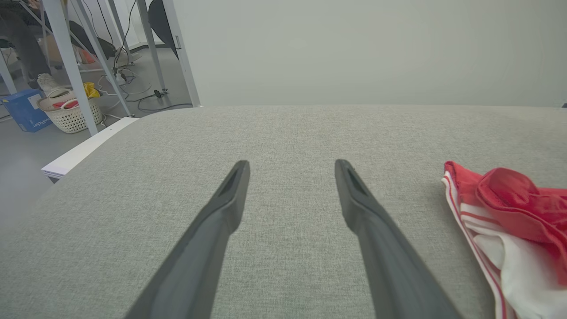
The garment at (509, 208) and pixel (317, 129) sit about 0.233 meters from each other.
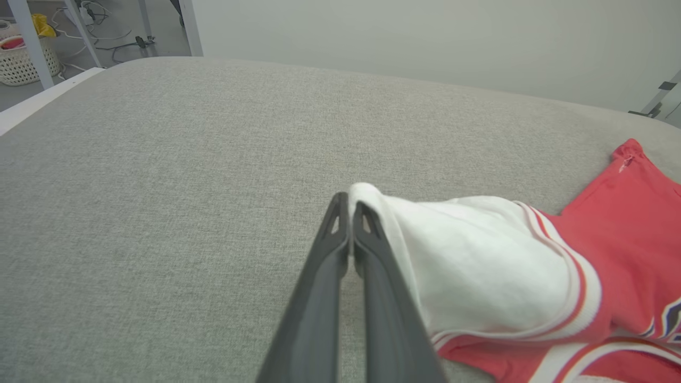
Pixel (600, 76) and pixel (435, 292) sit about 0.847 meters from each other.
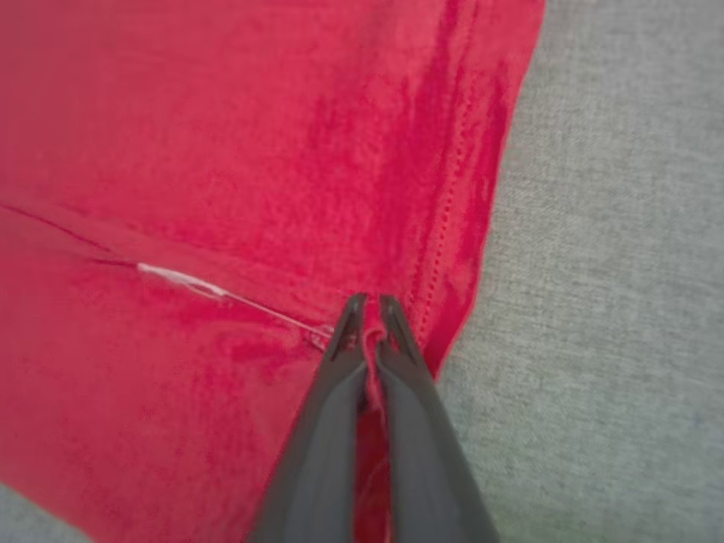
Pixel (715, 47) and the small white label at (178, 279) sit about 0.181 meters from each other.
